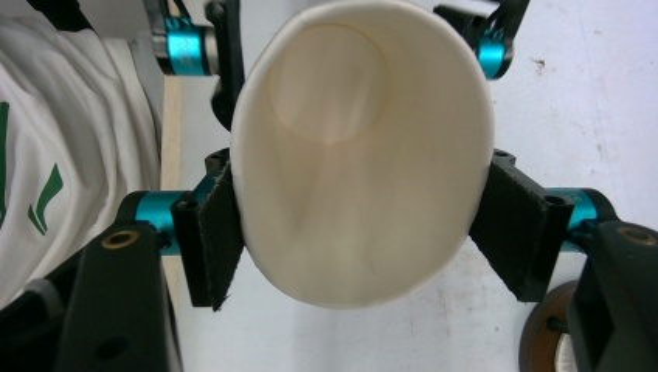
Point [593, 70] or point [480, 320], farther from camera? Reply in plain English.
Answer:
Looks like point [593, 70].
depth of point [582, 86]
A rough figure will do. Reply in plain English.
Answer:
Maybe 250 mm.
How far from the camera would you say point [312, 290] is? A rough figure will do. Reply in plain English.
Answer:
97 mm from the camera.
